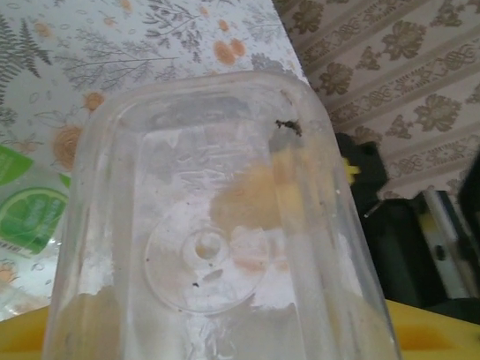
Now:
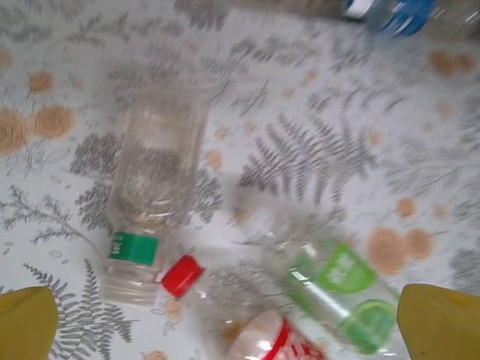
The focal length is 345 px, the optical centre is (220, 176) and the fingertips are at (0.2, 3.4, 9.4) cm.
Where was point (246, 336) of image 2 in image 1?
out of view
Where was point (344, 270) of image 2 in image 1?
out of view
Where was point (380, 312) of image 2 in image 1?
[41, 200]
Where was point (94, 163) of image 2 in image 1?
out of view
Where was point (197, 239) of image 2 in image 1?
out of view
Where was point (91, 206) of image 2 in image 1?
out of view
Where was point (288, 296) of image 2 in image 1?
out of view
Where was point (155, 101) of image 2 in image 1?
out of view
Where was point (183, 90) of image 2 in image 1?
out of view
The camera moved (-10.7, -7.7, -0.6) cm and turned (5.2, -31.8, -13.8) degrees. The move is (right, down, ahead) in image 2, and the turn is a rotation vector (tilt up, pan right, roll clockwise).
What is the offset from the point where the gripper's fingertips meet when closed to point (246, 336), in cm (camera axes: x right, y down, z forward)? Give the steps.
Same point in image 1: out of view, so can't triangulate
Depth by eye ≈ 24.8 cm
Right of the camera = (x − centre x) × depth / focal length = (246 − 220) × 24.8 / 345 = 1.9 cm
Down from the camera = (y − centre y) × depth / focal length = (336 − 176) × 24.8 / 345 = 11.5 cm
Offset = (right, down, depth) − fingertips = (1.9, 11.5, 24.8) − (0.2, 3.4, 9.4) = (1.7, 8.1, 15.4) cm
Between the fingers? no
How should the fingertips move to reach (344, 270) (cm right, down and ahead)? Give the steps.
Same point in image 1: out of view, so can't triangulate
Depth by eye ≈ 26.0 cm
Right of the camera ≈ 9.5 cm
Down from the camera ≈ 7.2 cm
Offset = (right, down, depth) − fingertips = (9.5, 7.2, 26.0) − (0.2, 3.4, 9.4) = (9.3, 3.8, 16.6) cm
Between the fingers? no
